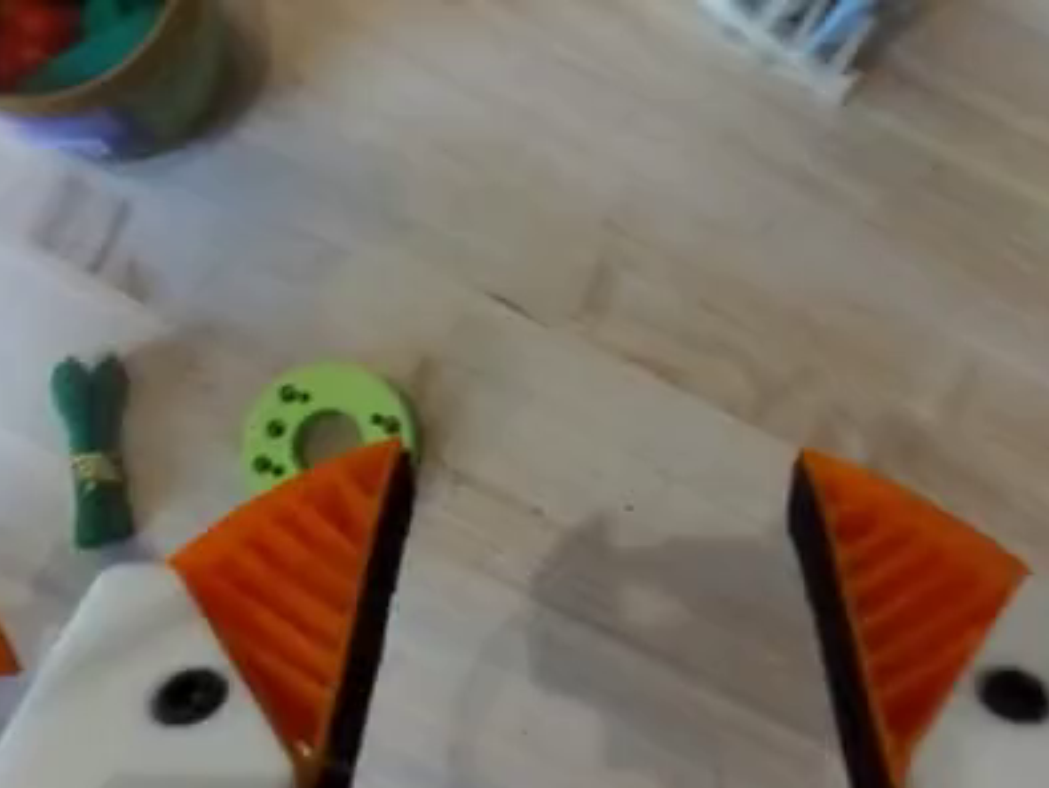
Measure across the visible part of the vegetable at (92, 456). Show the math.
Physical span ≈ 9.7 cm
Edges: (89, 363), (96, 547)
Apparent span = √((96 − 89)² + (547 − 363)²) = 184 px
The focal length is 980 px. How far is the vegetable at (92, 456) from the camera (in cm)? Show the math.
Depth = focal length × physical span / apparent span = 980 × 9.7 / 184 = 51.7 cm
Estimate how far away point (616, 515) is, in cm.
52.3
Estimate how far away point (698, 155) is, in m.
0.54
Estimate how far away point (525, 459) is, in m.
0.53
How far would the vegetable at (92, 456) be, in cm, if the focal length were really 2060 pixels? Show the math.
Depth = focal length × physical span / apparent span = 2060 × 9.7 / 184 = 108.6 cm
